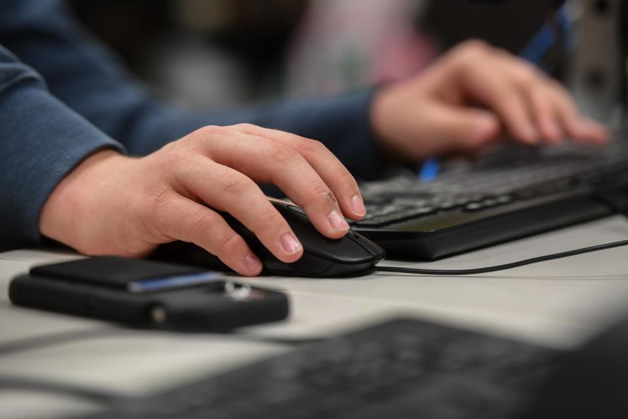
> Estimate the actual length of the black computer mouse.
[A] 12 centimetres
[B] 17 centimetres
[A] 12 centimetres
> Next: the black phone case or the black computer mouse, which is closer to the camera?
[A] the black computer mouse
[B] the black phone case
[B] the black phone case
